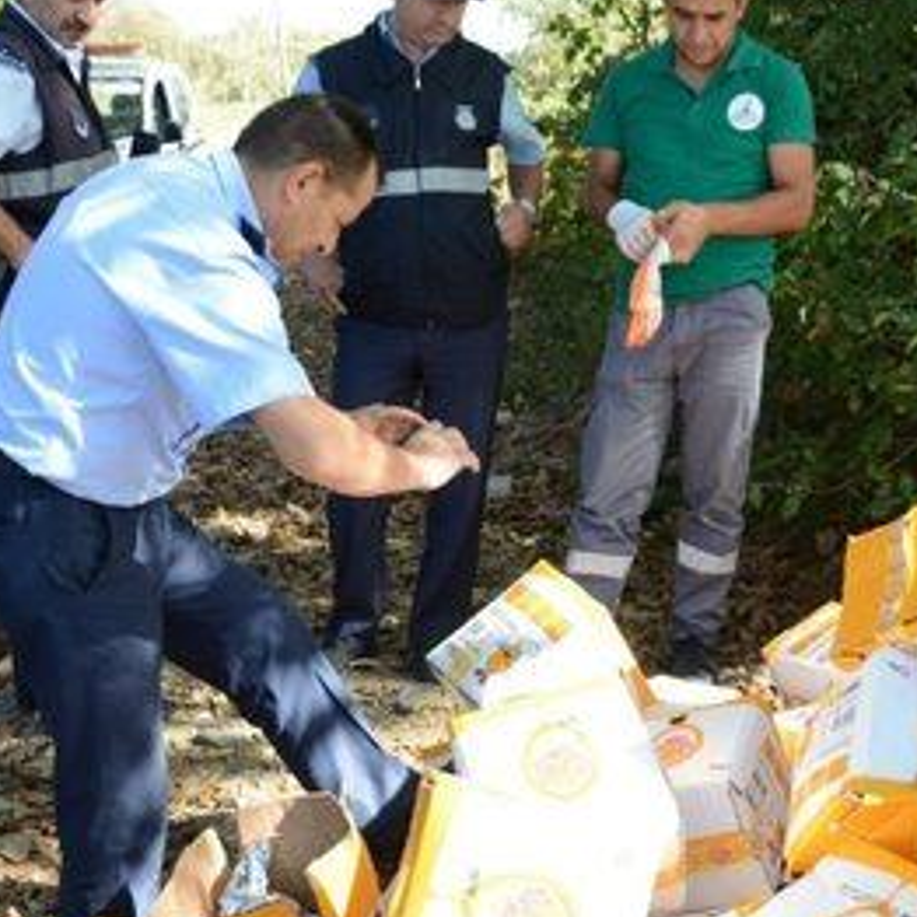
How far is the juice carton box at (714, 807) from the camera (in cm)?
325.6
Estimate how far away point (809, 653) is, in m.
3.89
